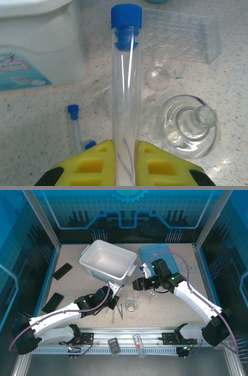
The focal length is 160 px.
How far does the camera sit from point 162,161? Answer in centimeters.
About 7.0 cm
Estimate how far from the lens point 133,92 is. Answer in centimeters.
About 8.1 cm
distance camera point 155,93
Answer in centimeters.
About 25.9 cm
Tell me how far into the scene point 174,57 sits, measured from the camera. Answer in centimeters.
About 28.4 cm
